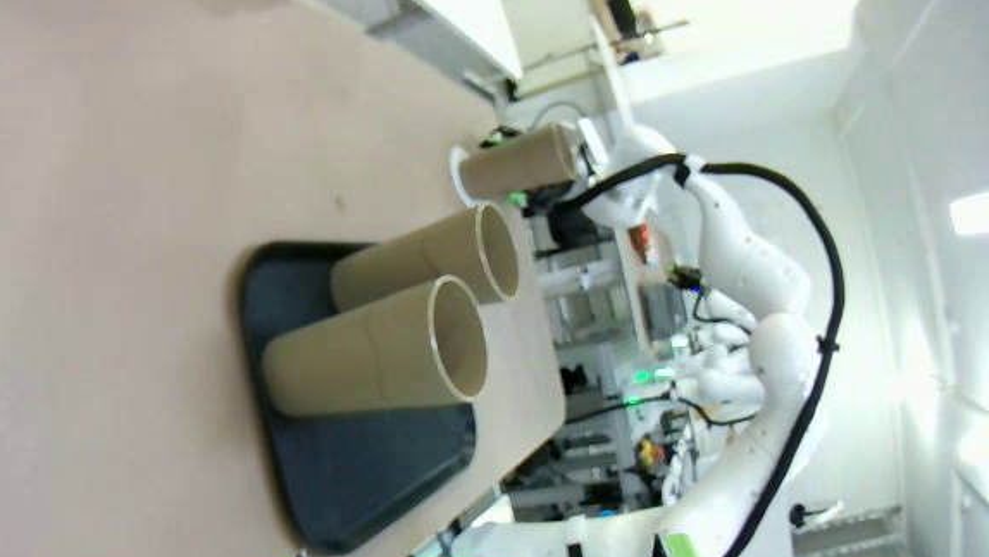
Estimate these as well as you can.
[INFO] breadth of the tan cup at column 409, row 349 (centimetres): 7.1
